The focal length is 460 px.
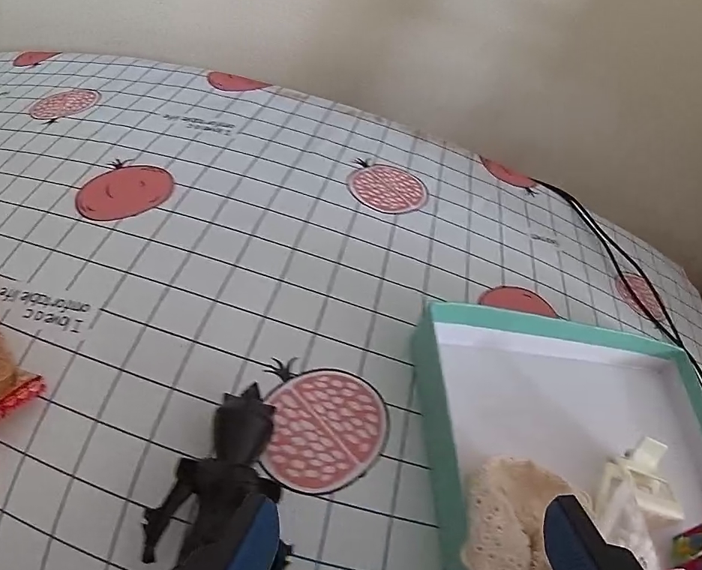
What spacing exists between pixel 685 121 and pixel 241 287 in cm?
48.7

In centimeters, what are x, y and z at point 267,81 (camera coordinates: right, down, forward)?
(-10.1, -24.1, 49.8)

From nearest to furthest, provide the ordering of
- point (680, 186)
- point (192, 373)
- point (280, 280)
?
point (192, 373) < point (280, 280) < point (680, 186)

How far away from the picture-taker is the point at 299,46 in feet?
1.530

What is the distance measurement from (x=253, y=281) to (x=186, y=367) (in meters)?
0.068

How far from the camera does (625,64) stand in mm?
384

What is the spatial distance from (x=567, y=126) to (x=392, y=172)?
9.01 inches

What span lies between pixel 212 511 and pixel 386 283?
0.578ft

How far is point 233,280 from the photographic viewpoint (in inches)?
10.23

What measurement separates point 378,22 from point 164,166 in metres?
0.272

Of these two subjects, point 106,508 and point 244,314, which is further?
point 244,314

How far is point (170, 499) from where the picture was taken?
15.3 cm

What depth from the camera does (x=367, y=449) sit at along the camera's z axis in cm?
20.9

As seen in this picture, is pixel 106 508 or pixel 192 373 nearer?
pixel 106 508

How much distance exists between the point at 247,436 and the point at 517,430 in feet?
0.487

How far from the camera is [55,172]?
0.952 feet

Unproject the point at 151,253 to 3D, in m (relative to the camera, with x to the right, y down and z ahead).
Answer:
(-0.119, -0.023, 0.260)

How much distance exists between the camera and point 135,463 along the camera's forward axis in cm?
17.7

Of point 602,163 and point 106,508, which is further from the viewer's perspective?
point 602,163

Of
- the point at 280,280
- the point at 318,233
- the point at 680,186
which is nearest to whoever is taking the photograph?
the point at 280,280

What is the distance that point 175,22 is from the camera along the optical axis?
18.12 inches

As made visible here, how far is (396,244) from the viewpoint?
0.317 m

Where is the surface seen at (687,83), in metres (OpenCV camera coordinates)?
(0.343, -0.244, 0.367)
